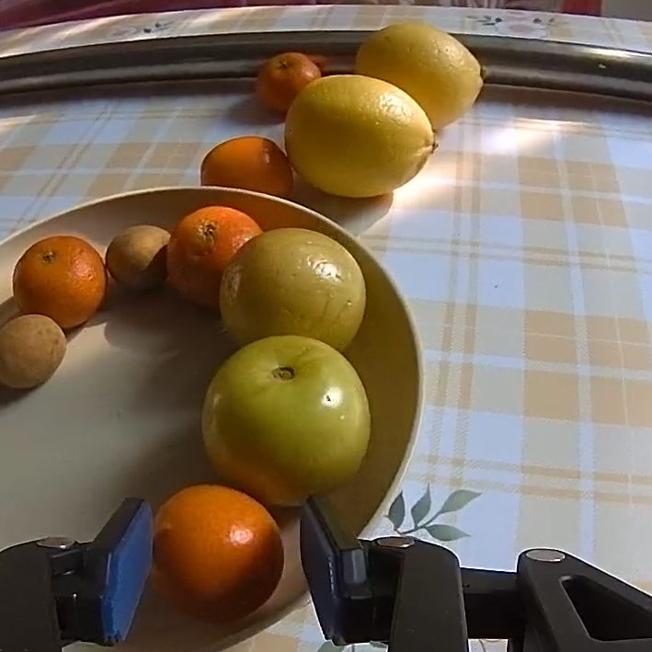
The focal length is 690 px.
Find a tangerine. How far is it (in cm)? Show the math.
Position in the image: (219, 548)
Opposite edges: (215, 621), (220, 485)
Apparent size = sqrt((220 - 215)^2 + (621 - 485)^2) = 136 px
Actual size: about 2.9 cm
Distance = focal length * actual size / apparent size = 690 * 2.9 / 136 = 14.7 cm
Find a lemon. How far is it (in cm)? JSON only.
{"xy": [357, 137], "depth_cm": 26.3}
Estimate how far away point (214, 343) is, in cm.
24.5
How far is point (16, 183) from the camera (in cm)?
35.8
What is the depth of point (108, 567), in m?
0.096
